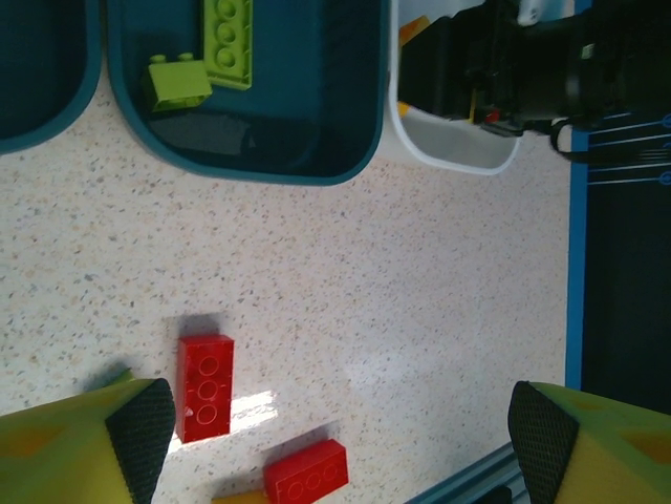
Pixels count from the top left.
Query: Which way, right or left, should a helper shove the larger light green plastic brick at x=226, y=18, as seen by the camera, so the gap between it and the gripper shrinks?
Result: right
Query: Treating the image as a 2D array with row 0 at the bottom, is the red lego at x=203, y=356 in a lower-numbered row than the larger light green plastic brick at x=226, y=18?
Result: yes
